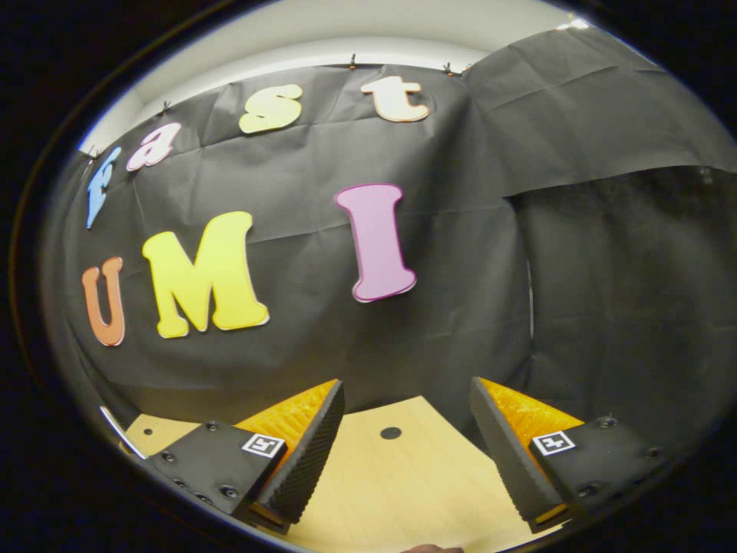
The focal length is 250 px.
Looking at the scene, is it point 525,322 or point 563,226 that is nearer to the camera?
point 563,226

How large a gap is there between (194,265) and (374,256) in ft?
1.568

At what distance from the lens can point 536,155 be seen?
48.3cm

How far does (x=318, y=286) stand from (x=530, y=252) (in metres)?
0.619

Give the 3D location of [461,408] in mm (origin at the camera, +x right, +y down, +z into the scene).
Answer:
(288, 499, 661)

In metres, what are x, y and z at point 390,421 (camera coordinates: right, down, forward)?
(0.044, 0.448, 0.566)

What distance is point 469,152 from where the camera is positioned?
643mm

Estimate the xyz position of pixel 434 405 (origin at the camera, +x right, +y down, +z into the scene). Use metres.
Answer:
(0.194, 0.460, 0.655)

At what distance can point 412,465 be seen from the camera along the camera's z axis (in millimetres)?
370

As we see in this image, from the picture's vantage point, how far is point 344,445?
1.594 feet

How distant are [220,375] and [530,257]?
98.5cm

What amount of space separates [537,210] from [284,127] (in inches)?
32.04

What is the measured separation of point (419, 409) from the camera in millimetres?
590

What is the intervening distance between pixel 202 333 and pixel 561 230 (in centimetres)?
101.4

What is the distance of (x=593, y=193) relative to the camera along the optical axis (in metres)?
0.385

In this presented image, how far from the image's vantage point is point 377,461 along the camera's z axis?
40.7 cm

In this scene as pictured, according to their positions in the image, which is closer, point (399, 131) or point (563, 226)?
point (563, 226)

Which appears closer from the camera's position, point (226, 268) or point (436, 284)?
point (226, 268)

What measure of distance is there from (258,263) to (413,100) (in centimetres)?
77.2

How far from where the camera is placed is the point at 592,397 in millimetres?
411

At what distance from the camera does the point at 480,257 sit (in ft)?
2.132
